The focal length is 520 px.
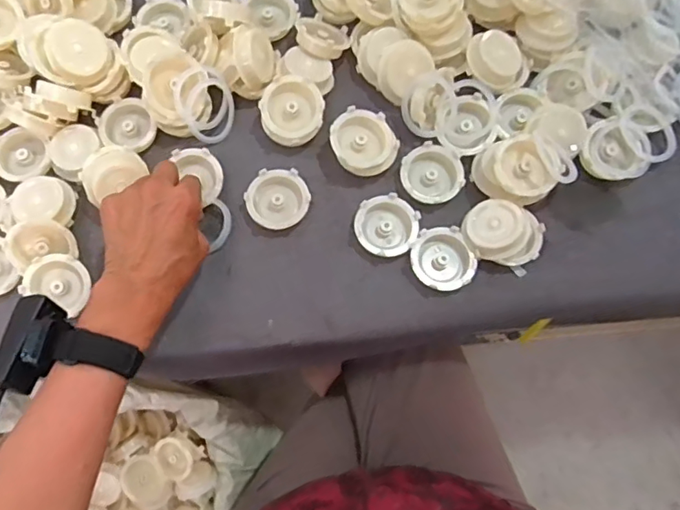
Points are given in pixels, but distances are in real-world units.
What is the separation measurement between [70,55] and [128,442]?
0.487m

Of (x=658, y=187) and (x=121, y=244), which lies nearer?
(x=121, y=244)

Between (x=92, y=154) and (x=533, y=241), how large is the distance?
42.2 cm

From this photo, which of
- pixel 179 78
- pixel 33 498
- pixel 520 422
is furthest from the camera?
pixel 520 422

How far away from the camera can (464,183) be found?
49.9 centimetres

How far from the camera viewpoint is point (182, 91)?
481 mm

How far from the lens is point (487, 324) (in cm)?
49.8

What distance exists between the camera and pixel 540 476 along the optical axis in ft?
3.722

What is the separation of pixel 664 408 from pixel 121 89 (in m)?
1.245

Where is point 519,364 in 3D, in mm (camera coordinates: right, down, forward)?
(412, 262, 1236)

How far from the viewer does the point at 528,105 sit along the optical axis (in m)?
0.538

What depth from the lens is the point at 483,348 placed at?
1.187 m

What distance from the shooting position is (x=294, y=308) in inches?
18.48

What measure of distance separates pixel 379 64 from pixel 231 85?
0.145 meters

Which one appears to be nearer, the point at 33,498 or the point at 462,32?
the point at 33,498

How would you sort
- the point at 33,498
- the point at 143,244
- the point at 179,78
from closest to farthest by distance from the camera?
the point at 33,498
the point at 143,244
the point at 179,78

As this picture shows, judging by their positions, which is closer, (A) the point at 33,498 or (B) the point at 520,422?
(A) the point at 33,498

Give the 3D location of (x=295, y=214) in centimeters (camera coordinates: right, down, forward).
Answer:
(-4.4, -3.6, 48.6)

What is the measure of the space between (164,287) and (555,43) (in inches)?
17.42

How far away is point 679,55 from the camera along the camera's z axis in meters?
0.559

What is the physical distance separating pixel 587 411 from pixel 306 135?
1070 millimetres

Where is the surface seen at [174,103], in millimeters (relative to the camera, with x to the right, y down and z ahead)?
(-159, -141, 487)

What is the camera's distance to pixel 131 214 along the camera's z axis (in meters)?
0.399
